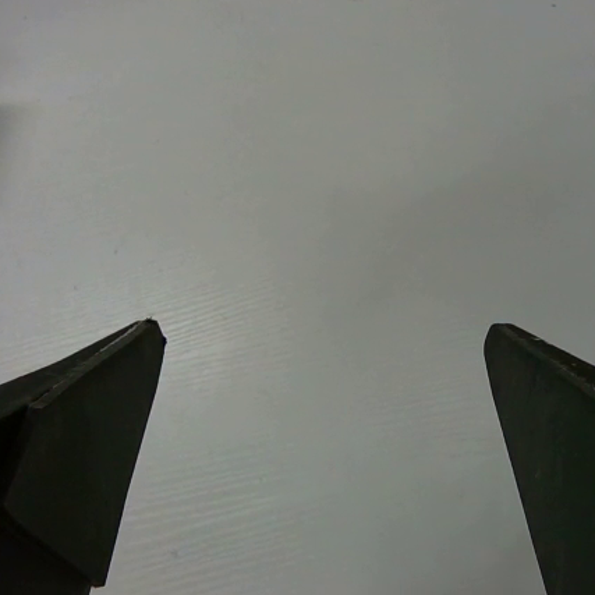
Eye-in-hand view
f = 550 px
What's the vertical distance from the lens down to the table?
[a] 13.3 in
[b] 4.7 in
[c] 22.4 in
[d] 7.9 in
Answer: a
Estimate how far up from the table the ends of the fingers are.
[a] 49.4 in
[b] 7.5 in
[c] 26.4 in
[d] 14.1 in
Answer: b
